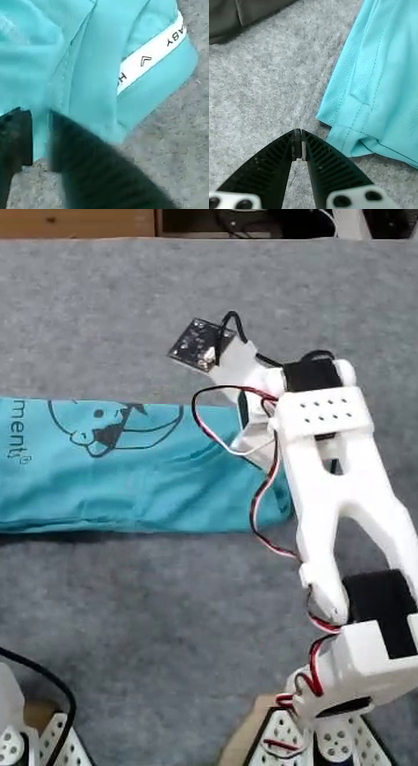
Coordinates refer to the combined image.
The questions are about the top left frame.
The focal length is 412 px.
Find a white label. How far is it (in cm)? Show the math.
Location: (151, 60)
Edges: (119, 81), (183, 23)
Size in pixels = sqrt((183 - 119)^2 + (81 - 23)^2) = 86 px
Real size ≈ 3.8 cm
Distance from the camera = focal length * real size / size in pixels = 412 * 3.8 / 86 = 18.2 cm
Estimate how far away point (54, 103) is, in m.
0.162
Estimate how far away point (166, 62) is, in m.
0.175
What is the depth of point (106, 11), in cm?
16.2
